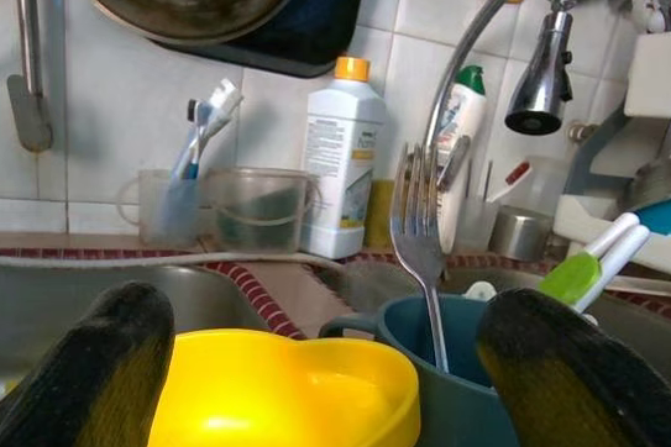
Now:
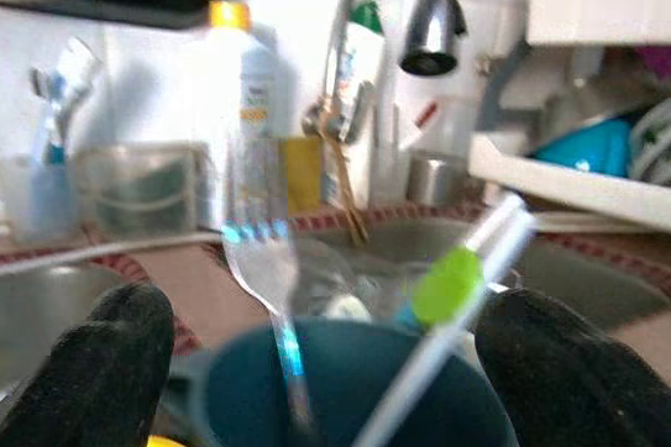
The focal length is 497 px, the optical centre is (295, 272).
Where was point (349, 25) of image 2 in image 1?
[453, 85]
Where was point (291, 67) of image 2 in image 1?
[394, 119]
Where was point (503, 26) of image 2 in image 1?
[599, 98]
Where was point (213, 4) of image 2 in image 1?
[340, 59]
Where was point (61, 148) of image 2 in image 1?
[196, 167]
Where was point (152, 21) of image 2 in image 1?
[284, 68]
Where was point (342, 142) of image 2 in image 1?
[437, 189]
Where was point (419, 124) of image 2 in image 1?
[509, 180]
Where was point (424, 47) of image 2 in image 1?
[530, 108]
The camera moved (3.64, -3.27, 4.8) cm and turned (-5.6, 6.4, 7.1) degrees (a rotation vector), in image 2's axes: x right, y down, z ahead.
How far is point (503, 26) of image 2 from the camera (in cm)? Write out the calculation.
Same point in image 1: (599, 98)
Lens distortion: small
Corrected for the turn = (599, 98) rotated by (5.6, -6.4, -7.1) degrees = (512, 20)
Shift in x = 512 - 503 = 9 px, too small to triangulate
Estimated depth ~ 75.1 cm
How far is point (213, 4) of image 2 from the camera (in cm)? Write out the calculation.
Same point in image 1: (340, 59)
Lens distortion: small
Corrected for the turn = (340, 59) rotated by (5.6, -6.4, -7.1) degrees = (254, -2)
Shift in x = 254 - 213 = 41 px
Pixels from centre = 254 - 295 = -41 px
Depth = (focal length * move right - pixels from centre * move ahead) / shift = (497 * 3.64 - (-41) * 4.8) / 41 = (1809.08 - (-196.8)) / 41 = 2005.88 / 41 = 48.9 cm
